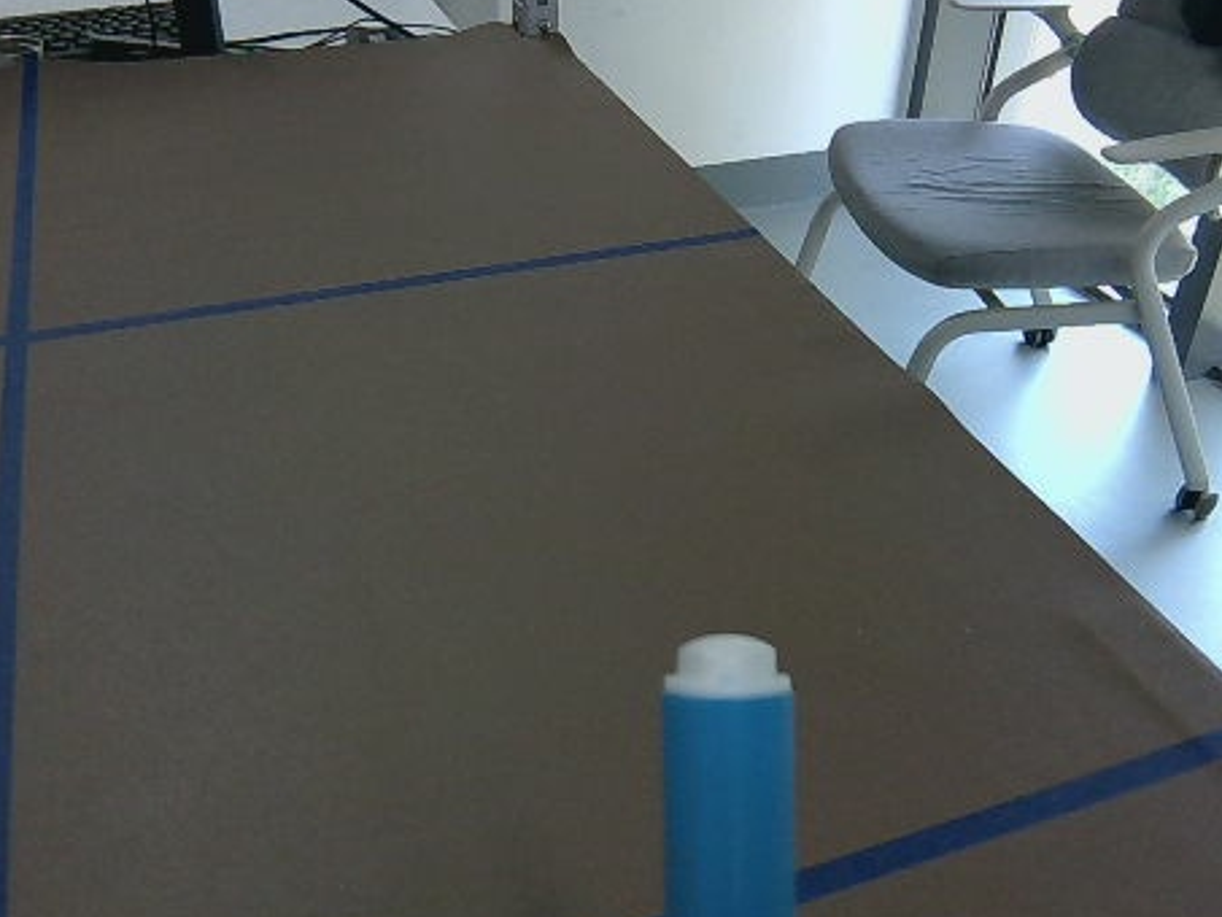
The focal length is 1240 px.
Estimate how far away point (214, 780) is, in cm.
39.3
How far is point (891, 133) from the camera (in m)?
2.00
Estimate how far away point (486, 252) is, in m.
0.70
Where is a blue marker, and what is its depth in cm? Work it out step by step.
Pixel: (724, 697)
Edges: (668, 835), (792, 834)
Apparent size = √((792 - 668)² + (835 - 834)²) = 124 px
Actual size ≈ 1.5 cm
Depth = focal length · actual size / apparent size = 1240 · 1.5 / 124 = 15.0 cm
